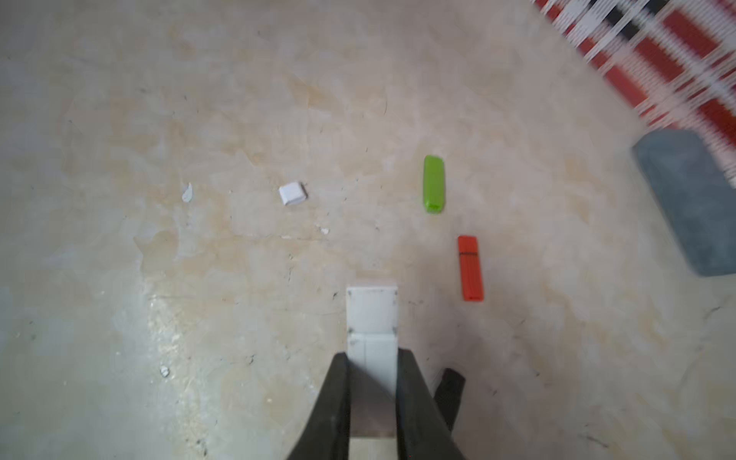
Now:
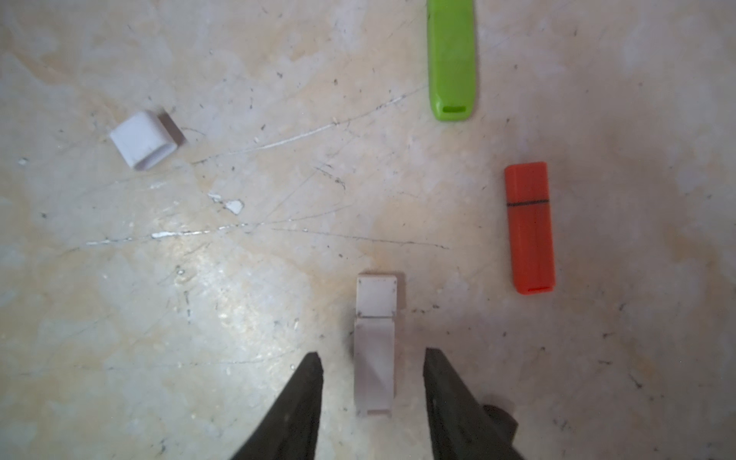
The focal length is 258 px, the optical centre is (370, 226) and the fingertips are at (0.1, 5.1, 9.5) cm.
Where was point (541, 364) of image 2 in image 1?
[478, 346]
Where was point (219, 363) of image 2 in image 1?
[299, 311]
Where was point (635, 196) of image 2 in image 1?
[523, 264]
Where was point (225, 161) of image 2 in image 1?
[325, 210]
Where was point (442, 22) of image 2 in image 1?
[430, 172]
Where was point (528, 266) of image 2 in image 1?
[469, 285]
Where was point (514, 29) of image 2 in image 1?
[462, 181]
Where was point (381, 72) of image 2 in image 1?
[402, 187]
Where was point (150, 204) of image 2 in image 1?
[284, 222]
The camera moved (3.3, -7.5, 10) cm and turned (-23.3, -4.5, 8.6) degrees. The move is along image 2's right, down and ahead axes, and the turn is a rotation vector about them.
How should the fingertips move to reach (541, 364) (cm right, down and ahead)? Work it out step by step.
Same point in image 1: (478, 346)
Lens distortion: small
With the camera's turn undone = (478, 346) rotated by (23.3, 4.5, -8.6) degrees = (501, 218)
Parallax in y = 218 - 364 = -146 px
Pixels from centre = 218 - 226 = -8 px
Depth = (focal length * move down - pixels from centre * move ahead) / parallax = (258 * (-7.5) - (-8) * 10) / (-146) = (-1935 - (-80)) / (-146) = -1855 / (-146) = 12.7 cm
Right of the camera ~ 8.4 cm
Down from the camera ~ 6.4 cm
From the fingertips = (right, down, depth) - fingertips = (8.4, 6.4, 12.7) - (0.1, 5.1, 9.5) = (8.3, 1.3, 3.2) cm
Between the fingers? no
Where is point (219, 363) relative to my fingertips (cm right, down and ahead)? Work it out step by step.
Same point in image 1: (299, 311)
Lens distortion: small
With the camera's turn undone = (299, 311) rotated by (23.3, 4.5, -8.6) degrees = (329, 210)
Parallax in y = 210 - 363 = -153 px
Pixels from centre = 210 - 226 = -16 px
Depth = (focal length * move down - pixels from centre * move ahead) / parallax = (258 * (-7.5) - (-16) * 10) / (-153) = (-1935 - (-160)) / (-153) = -1775 / (-153) = 11.6 cm
Right of the camera ~ -6.8 cm
Down from the camera ~ 5.8 cm
From the fingertips = (right, down, depth) - fingertips = (-6.8, 5.8, 11.6) - (0.1, 5.1, 9.5) = (-6.9, 0.7, 2.1) cm
Between the fingers? no
